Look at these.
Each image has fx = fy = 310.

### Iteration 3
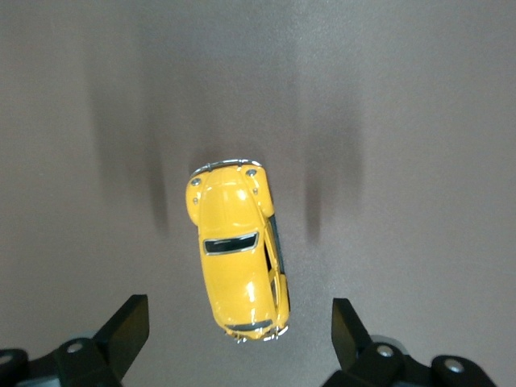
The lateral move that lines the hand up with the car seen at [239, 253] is 0.001 meters to the left.

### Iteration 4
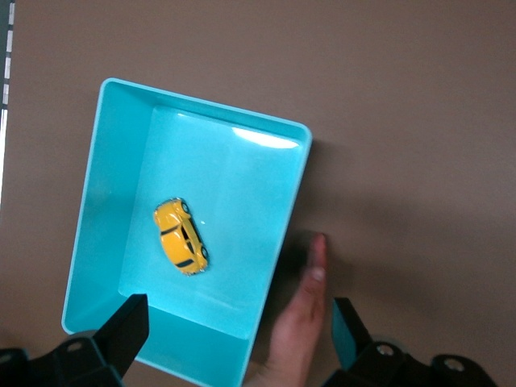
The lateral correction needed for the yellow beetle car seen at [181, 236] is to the left.
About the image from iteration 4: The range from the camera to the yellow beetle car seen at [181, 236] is 0.419 meters.
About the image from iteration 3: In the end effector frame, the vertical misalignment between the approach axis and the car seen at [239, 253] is 0.033 meters up.
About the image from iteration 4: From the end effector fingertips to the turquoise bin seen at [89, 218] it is 0.302 meters.
